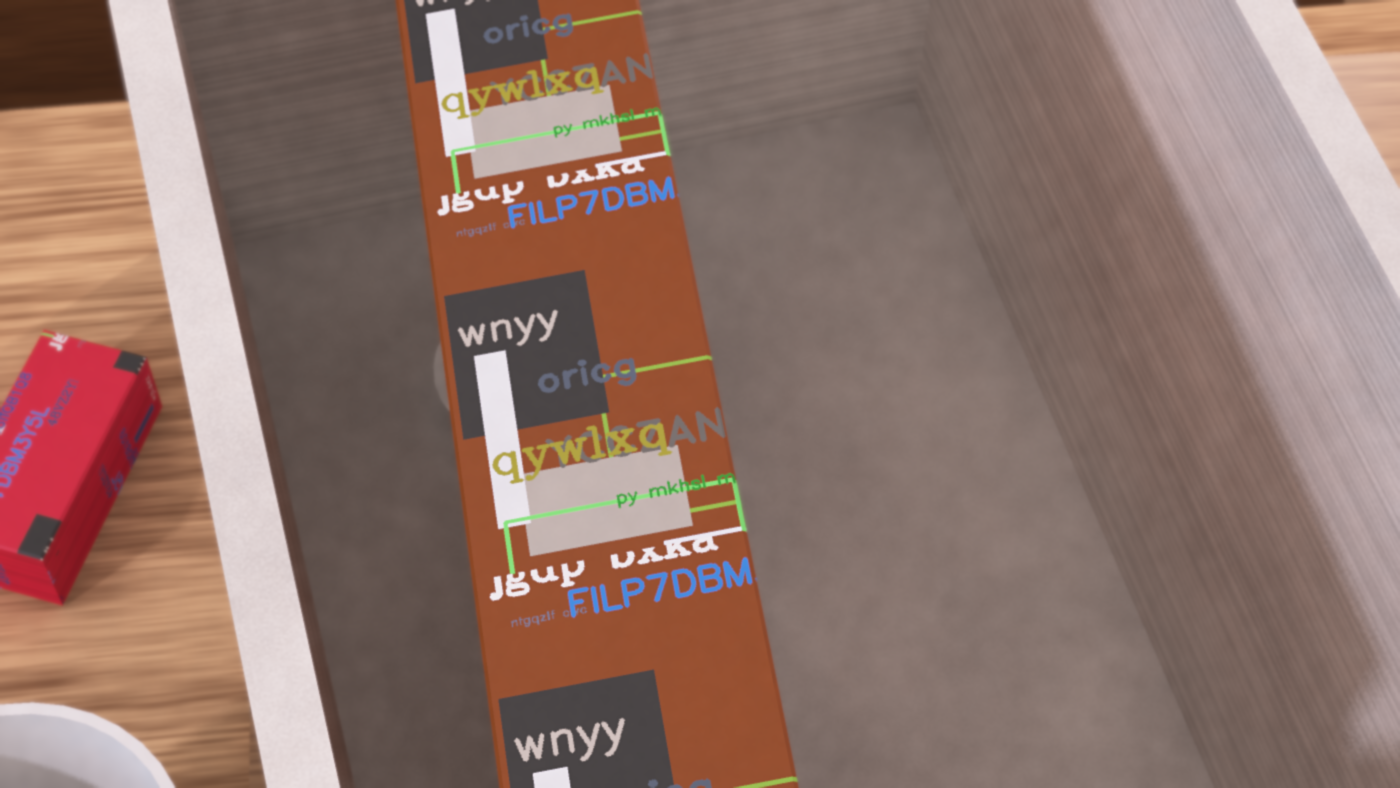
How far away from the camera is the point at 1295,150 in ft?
1.69

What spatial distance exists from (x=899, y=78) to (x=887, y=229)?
55 mm

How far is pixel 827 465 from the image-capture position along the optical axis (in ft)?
2.33

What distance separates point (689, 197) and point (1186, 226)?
22.3 cm

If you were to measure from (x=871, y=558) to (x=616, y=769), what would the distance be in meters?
0.29

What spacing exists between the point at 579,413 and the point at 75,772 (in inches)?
8.70

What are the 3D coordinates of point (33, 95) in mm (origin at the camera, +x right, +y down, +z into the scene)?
(-360, -161, 1246)

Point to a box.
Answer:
[67,457]

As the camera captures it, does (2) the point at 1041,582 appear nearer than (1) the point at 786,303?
Yes

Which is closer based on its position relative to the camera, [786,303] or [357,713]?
[357,713]

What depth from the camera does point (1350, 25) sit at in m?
0.82

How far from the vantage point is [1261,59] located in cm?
52.2

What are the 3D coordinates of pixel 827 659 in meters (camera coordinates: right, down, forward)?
(0.037, 0.078, 0.675)

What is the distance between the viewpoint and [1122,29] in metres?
0.60

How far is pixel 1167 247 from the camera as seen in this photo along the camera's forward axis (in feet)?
1.97

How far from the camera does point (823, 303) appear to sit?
0.74 metres

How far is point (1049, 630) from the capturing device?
2.238 feet

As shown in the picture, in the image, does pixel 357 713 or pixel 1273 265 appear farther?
pixel 357 713
